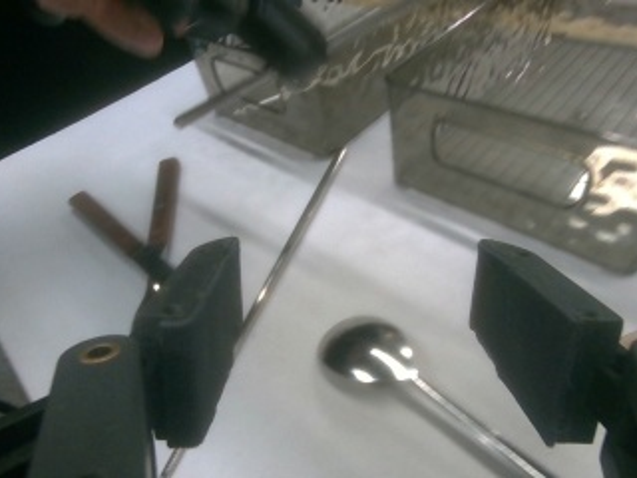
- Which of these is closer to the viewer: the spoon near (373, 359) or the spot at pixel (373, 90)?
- It's the spoon near (373, 359).
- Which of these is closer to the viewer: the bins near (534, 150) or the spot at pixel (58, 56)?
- It's the bins near (534, 150).
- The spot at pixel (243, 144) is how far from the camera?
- Roughly 36 centimetres from the viewpoint.
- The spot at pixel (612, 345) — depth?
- Depth: 7 centimetres.
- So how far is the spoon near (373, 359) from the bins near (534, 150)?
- Looks like 13 centimetres.
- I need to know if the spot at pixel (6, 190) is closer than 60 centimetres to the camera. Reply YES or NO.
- YES.
